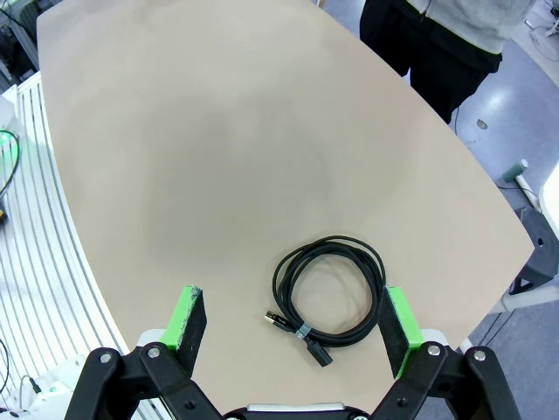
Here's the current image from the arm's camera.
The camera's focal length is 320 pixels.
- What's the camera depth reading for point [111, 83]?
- ~481 millimetres.
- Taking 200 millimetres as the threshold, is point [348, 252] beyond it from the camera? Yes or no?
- Yes.
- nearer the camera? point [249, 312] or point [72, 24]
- Point [249, 312].
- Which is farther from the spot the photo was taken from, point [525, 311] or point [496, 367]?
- Point [525, 311].
